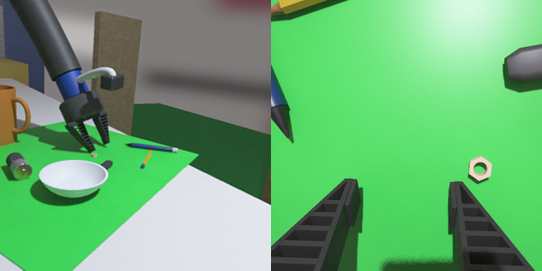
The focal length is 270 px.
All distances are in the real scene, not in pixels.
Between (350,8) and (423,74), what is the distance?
1.89 inches

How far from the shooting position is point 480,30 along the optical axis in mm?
124

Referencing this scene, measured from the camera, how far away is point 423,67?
12.9cm

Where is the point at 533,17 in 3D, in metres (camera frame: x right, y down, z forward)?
(0.057, -0.053, 0.120)

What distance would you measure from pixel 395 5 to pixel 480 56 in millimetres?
47

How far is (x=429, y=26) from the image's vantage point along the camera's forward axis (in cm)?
12.8

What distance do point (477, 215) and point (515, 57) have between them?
68mm

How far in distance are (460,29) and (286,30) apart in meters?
0.09

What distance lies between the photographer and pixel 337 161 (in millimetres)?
139

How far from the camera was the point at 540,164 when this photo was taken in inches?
4.84

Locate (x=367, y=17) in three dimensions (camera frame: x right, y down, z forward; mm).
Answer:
(-18, -57, 132)

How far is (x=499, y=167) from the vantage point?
126 mm

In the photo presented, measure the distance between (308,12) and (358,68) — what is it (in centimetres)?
3.8

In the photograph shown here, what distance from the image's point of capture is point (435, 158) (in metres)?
0.13

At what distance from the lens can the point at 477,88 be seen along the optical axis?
12.6cm

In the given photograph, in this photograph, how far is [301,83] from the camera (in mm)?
140

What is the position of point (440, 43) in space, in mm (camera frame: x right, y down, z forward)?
(16, -43, 127)

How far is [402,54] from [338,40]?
0.03 m
